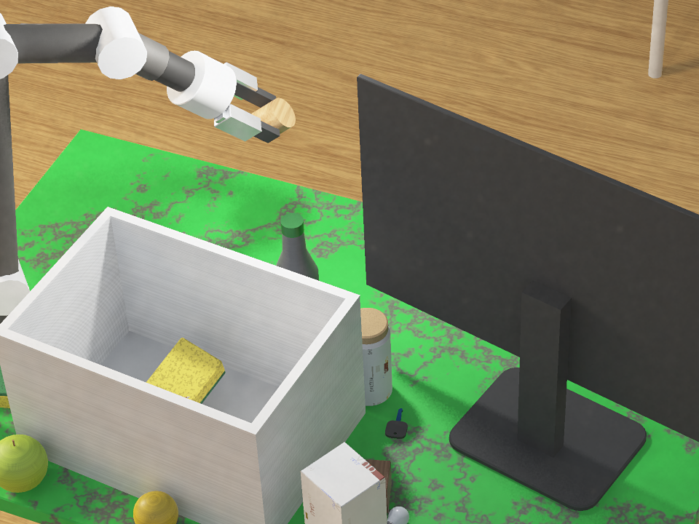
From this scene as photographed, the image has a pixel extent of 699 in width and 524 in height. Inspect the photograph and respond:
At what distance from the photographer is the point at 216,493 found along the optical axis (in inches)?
96.86

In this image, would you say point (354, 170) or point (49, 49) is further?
point (354, 170)

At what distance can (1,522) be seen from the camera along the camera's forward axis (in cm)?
331.7

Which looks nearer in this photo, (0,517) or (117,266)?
(117,266)

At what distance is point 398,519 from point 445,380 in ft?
0.87

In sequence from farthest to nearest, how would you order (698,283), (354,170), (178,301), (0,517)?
(354,170), (0,517), (178,301), (698,283)

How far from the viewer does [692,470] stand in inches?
100.65

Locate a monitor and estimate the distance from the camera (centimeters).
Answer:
(535, 288), 241.0 centimeters

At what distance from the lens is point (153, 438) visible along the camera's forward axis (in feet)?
8.04

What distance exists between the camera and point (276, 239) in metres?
2.90

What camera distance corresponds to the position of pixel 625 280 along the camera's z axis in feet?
7.62

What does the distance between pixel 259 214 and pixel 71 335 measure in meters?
0.43

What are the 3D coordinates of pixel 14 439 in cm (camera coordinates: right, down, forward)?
(-42.9, 22.7, 255.0)

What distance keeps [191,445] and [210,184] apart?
0.67 m

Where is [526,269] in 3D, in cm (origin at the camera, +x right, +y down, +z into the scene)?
(21.6, 0.9, 241.8)

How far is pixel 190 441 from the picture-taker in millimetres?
2415

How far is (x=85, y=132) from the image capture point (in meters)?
3.10

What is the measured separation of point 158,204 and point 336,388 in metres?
0.57
